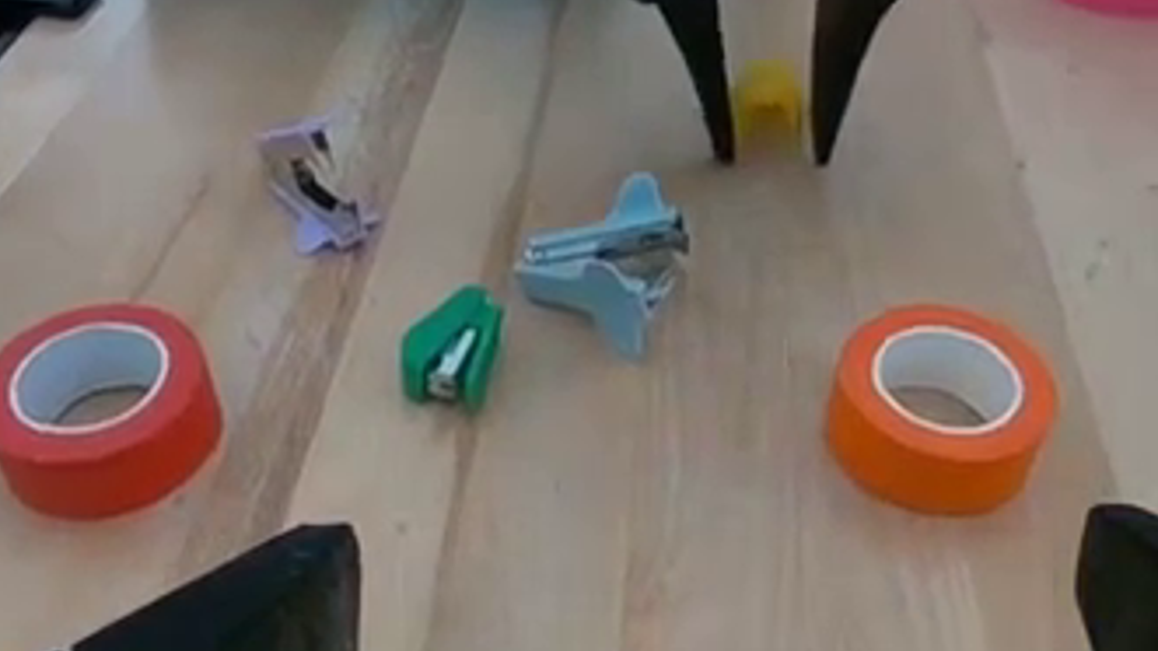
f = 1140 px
The real-world width of the orange tape at x=942, y=470 is close to 57 millimetres.
From the look of it, the light blue staple remover at x=599, y=267 is 349 millimetres from the camera.
